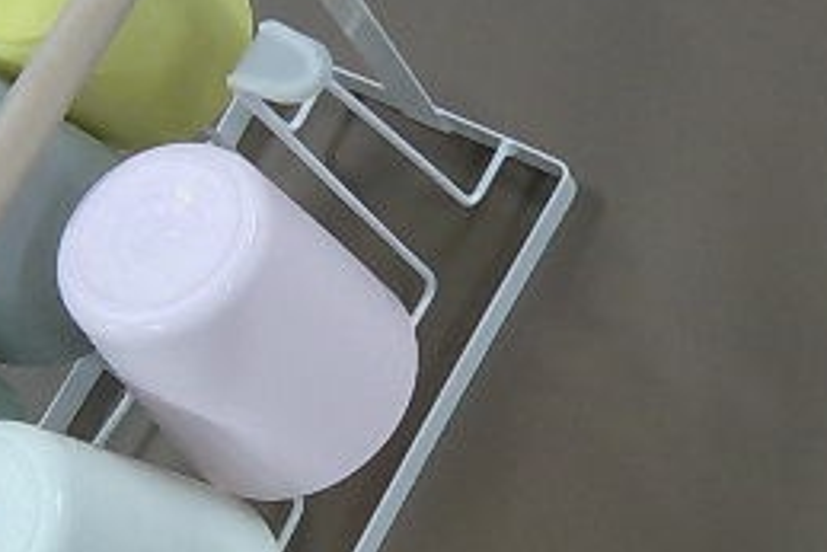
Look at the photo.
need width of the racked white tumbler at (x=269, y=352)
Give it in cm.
6.3 centimeters
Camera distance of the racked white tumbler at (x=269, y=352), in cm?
37.2 centimeters
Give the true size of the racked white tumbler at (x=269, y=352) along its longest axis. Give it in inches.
3.9 inches
